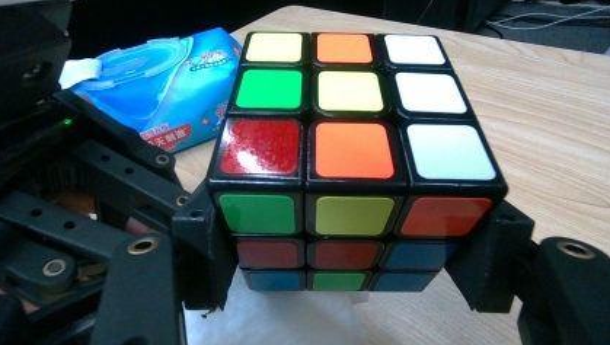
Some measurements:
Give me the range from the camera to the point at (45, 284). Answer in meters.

0.083 meters

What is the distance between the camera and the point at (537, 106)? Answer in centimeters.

26.3 centimeters

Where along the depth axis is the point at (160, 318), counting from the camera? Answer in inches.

1.9 inches

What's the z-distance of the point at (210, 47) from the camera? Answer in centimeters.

30.2 centimeters

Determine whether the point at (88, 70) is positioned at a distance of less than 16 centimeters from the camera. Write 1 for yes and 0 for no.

0

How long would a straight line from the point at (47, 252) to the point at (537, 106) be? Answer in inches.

12.9 inches

